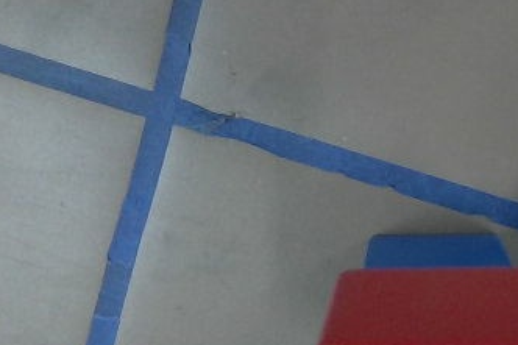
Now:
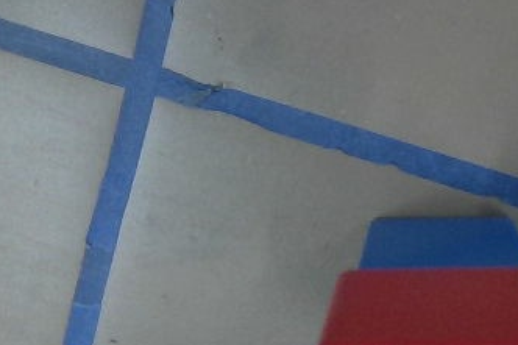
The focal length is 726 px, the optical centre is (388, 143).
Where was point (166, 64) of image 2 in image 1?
[183, 96]
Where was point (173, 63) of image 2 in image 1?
[190, 94]
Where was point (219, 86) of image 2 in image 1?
[232, 116]
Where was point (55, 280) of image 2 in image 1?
[77, 294]
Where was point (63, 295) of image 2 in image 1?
[84, 308]
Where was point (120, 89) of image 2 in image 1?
[141, 118]
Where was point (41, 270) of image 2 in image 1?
[65, 285]
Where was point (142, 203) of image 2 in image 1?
[160, 223]
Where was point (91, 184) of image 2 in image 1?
[113, 206]
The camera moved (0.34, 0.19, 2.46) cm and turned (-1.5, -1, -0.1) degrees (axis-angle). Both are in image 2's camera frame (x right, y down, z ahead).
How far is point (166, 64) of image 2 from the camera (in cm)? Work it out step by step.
Match in image 1: (183, 96)
Lens distortion: small
With the camera's turn undone = (183, 96) rotated by (1.5, 1, 0.1) degrees = (196, 77)
Disparity in x = 196 − 166 = 30 px
Pixels from centre = 196 − 388 = -192 px
Depth = (focal length × move right − pixels from centre × move ahead) ÷ disparity = (726 × 0.34 − (-192) × 2.46) ÷ 30 = (246.84 − (-472.32)) ÷ 30 = 719.16 ÷ 30 = 24.0 cm
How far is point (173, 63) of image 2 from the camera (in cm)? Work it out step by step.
Match in image 1: (190, 94)
Lens distortion: small
With the camera's turn undone = (190, 94) rotated by (1.5, 1, 0.1) degrees = (203, 75)
Disparity in x = 203 − 173 = 30 px
Pixels from centre = 203 − 388 = -185 px
Depth = (focal length × move right − pixels from centre × move ahead) ÷ disparity = (726 × 0.34 − (-185) × 2.46) ÷ 30 = (246.84 − (-455.1)) ÷ 30 = 701.94 ÷ 30 = 23.4 cm
